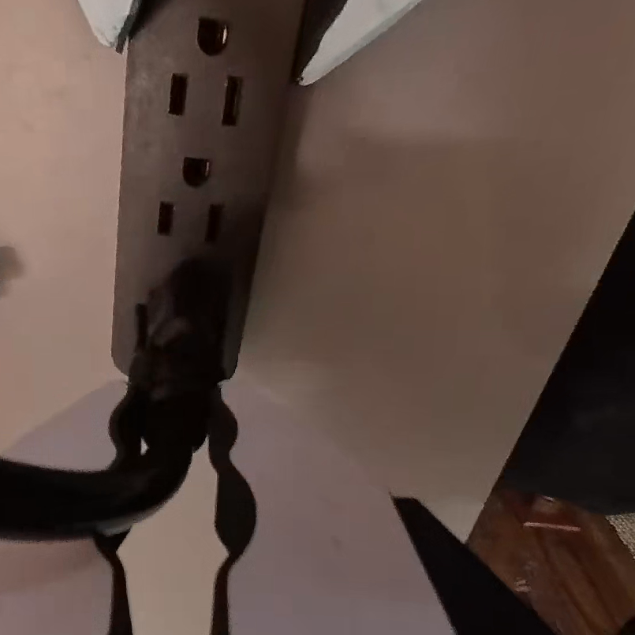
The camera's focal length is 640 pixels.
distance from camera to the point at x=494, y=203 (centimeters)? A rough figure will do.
20 cm.

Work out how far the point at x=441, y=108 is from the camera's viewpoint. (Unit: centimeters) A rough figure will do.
19 cm.

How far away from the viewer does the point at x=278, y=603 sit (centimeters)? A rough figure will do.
7 cm.

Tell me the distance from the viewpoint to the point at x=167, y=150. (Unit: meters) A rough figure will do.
0.16 m.

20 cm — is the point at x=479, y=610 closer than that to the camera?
Yes.

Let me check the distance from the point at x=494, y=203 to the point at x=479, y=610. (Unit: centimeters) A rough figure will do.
15 cm.

